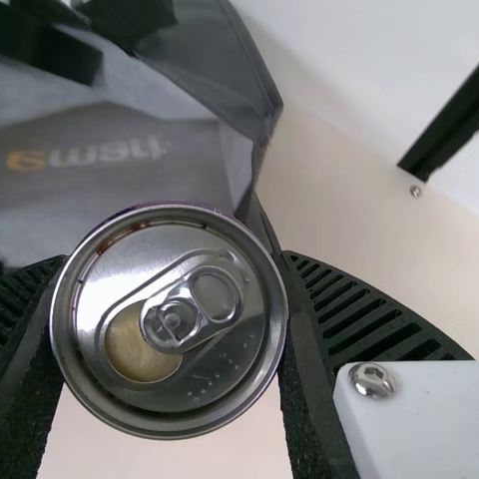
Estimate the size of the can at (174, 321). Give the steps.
Real size ~ 5.5 cm
Edge pixels: (50, 321), (286, 321)
Size in pixels = 286 - 50 = 236 px
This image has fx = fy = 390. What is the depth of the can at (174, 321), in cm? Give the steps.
Depth = focal length * real size / size in pixels = 390 * 5.5 / 236 = 9.1 cm
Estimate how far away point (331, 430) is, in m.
0.06
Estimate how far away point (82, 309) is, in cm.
9.2
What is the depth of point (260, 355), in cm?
9.3
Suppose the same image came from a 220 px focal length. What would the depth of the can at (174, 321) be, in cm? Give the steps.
Depth = focal length * real size / size in pixels = 220 * 5.5 / 236 = 5.1 cm
